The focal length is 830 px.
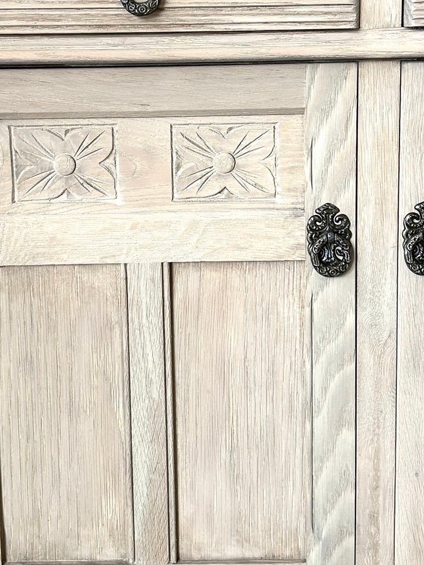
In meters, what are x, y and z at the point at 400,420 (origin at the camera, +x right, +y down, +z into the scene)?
(0.23, 0.17, 1.05)

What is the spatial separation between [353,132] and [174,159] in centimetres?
21

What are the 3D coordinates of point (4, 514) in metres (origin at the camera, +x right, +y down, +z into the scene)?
(-0.26, 0.29, 1.07)

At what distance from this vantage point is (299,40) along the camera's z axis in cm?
93

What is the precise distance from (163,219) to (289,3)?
0.95ft

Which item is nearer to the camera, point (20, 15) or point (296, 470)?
point (20, 15)

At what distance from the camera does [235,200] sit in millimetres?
987

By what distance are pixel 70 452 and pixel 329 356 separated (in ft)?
1.12

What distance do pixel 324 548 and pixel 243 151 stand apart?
19.9 inches

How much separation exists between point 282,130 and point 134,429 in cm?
41

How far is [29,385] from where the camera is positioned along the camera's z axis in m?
1.03

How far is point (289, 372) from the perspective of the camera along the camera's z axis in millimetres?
1040

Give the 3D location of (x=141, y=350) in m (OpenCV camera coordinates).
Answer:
(-0.09, 0.08, 1.02)

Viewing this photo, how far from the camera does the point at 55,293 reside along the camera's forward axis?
1.00 meters

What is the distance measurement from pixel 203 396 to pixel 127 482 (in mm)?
145

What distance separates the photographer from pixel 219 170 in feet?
3.19

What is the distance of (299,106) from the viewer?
0.96m

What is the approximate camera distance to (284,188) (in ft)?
3.24

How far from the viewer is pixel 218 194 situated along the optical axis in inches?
38.7
